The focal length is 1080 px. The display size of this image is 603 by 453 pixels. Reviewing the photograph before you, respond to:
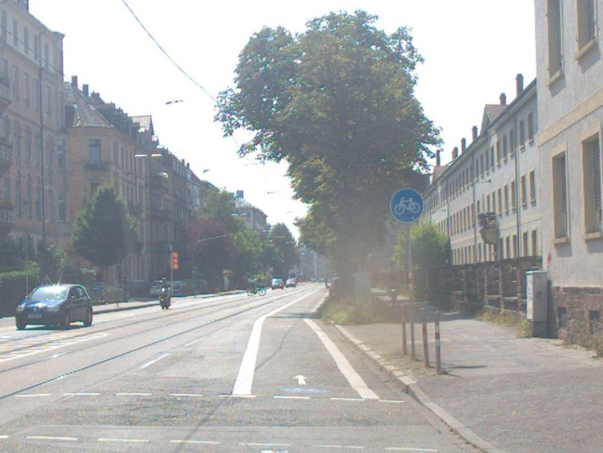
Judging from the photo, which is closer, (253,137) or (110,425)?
(110,425)

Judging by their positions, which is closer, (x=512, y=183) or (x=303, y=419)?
(x=303, y=419)

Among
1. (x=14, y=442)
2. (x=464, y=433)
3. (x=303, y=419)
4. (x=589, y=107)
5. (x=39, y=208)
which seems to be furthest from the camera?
(x=39, y=208)

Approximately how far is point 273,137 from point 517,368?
38678 mm

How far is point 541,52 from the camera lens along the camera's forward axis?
22672 millimetres

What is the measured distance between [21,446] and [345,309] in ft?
83.7

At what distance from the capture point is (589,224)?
62.6 ft

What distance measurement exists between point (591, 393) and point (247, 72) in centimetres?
3736

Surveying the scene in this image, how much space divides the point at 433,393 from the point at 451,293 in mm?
25539

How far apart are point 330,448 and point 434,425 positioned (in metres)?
2.26

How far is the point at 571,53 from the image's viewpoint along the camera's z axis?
19973 millimetres

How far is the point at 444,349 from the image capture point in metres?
20.4

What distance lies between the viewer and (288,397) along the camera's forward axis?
14297 mm

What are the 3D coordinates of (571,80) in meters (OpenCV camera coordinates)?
(4.92, -2.53, 20.09)

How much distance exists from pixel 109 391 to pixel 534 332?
10617mm

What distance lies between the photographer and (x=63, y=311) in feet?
119

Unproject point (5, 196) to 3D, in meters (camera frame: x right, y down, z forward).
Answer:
(-19.70, -1.90, 71.04)

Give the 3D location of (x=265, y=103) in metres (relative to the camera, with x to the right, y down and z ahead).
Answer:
(-1.67, -5.38, 49.89)

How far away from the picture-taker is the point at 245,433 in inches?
427

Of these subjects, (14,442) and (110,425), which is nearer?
(14,442)

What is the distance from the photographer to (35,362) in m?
20.7

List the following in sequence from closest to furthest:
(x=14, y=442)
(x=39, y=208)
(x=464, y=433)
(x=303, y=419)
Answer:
(x=14, y=442)
(x=464, y=433)
(x=303, y=419)
(x=39, y=208)

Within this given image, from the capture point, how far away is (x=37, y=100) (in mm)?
79080
